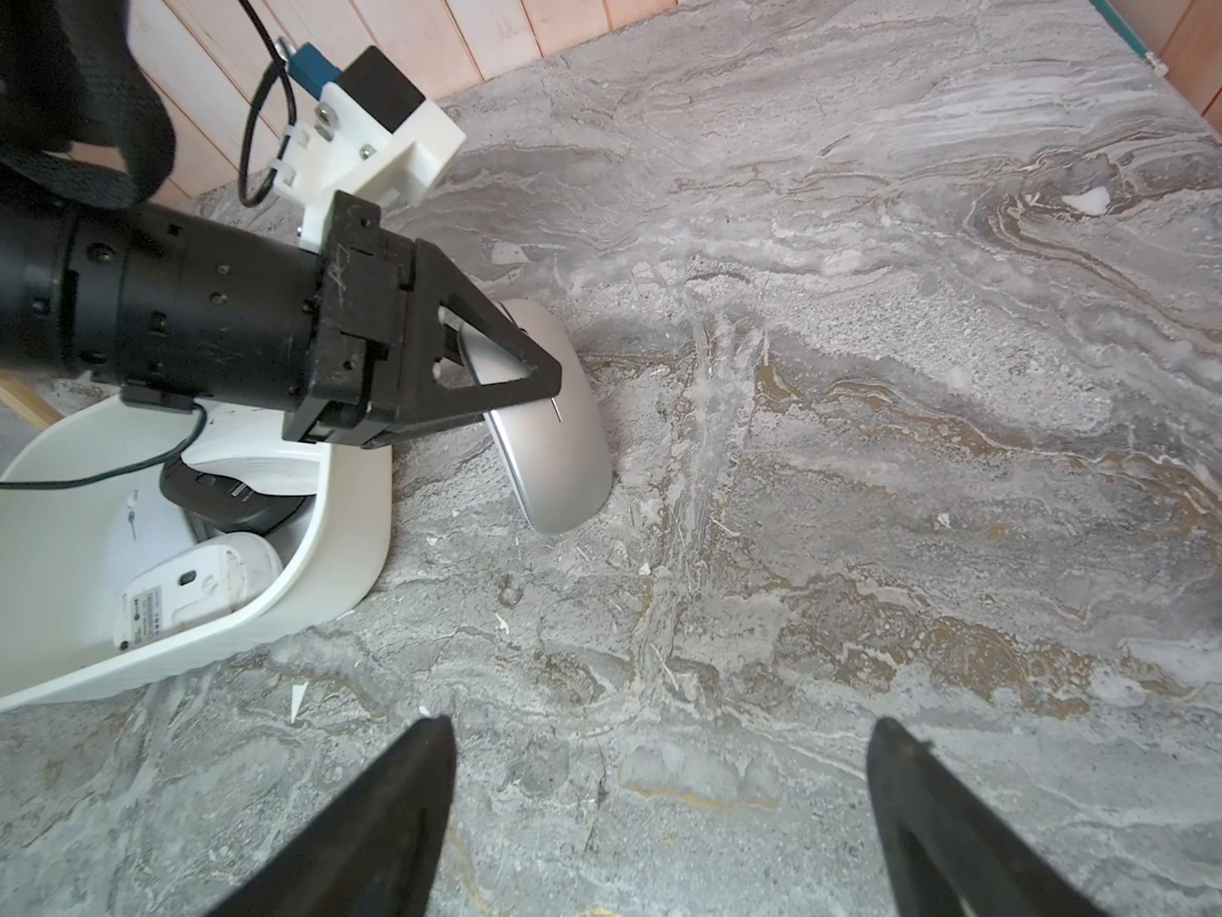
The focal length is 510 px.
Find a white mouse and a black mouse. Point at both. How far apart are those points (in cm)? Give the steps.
White mouse: pixel (194, 588), depth ≈ 28.7 cm
Black mouse: pixel (234, 497), depth ≈ 31.7 cm
Gap across the image ≈ 4.5 cm
Depth gap = 31.7 - 28.7 = 3.0 cm
Distance = sqrt(gap across the image^2 + depth gap^2) = sqrt(4.5^2 + 3.0^2) = 5.4 cm
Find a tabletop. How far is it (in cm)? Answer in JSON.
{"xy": [948, 380], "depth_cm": 26.6}
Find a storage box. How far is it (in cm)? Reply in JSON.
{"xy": [194, 650], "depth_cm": 26.6}
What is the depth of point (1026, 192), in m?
0.30
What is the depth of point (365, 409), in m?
0.18
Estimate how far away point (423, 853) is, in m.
0.08
